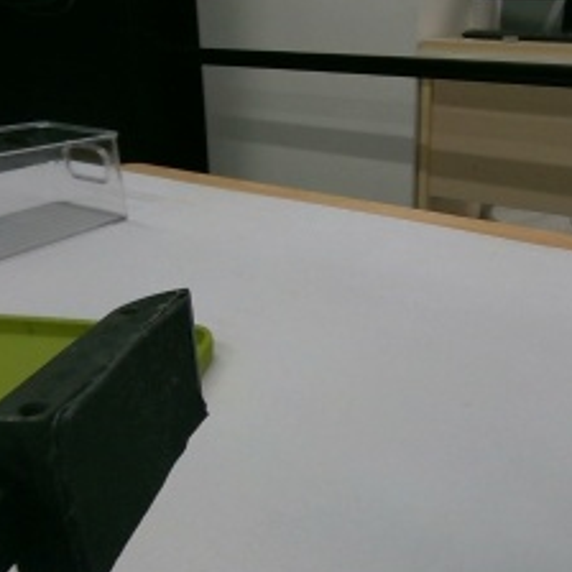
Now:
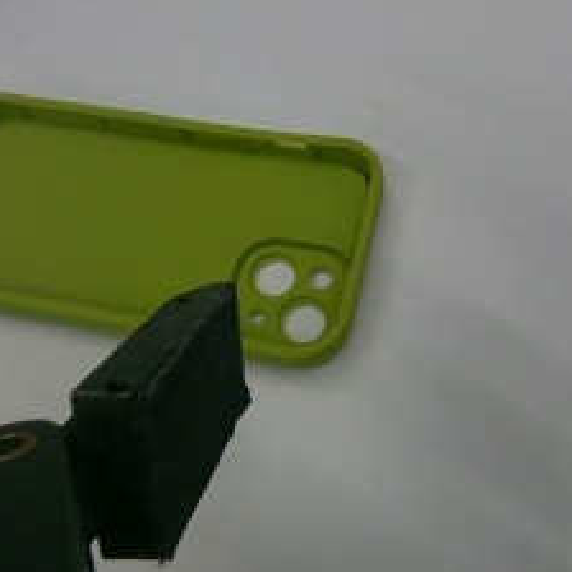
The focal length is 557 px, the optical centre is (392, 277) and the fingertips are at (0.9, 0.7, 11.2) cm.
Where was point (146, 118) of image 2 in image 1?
[63, 321]
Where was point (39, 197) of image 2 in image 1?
out of view
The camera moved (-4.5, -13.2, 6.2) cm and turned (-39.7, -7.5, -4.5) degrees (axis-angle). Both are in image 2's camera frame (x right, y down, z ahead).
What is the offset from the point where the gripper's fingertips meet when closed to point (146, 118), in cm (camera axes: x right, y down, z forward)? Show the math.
Same point in image 1: (63, 321)
Lens distortion: small
Corrected for the turn = (63, 321) rotated by (39.7, 7.5, 4.5) degrees = (110, -133)
Disparity in y = -133 - 118 = -251 px
Pixels from centre = -133 - 277 = -410 px
Depth = (focal length * move down - pixels from centre * move ahead) / disparity = (557 * (-13.2) - (-410) * 6.2) / (-251) = (-7352.4 - (-2542)) / (-251) = -4810.4 / (-251) = 19.2 cm
Right of the camera = (x - centre x) * depth / focal length = (146 - 392) * 19.2 / 557 = -8.5 cm
Down from the camera = (y - centre y) * depth / focal length = (118 - 277) * 19.2 / 557 = -5.5 cm
From the fingertips = (right, down, depth) - fingertips = (-8.5, -5.5, 19.2) - (0.9, 0.7, 11.2) = (-9.4, -6.2, 8.0) cm
If I closed now, would that point be between the fingertips? no
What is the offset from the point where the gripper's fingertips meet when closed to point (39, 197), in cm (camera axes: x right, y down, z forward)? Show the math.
Same point in image 1: out of view, so can't triangulate
Depth by eye ~ 18.8 cm
Right of the camera = (x - centre x) * depth / focal length = (39 - 392) * 18.8 / 557 = -11.9 cm
Down from the camera = (y - centre y) * depth / focal length = (197 - 277) * 18.8 / 557 = -2.7 cm
From the fingertips = (right, down, depth) - fingertips = (-11.9, -2.7, 18.8) - (0.9, 0.7, 11.2) = (-12.8, -3.4, 7.6) cm
If I closed now, would that point be between the fingertips? no
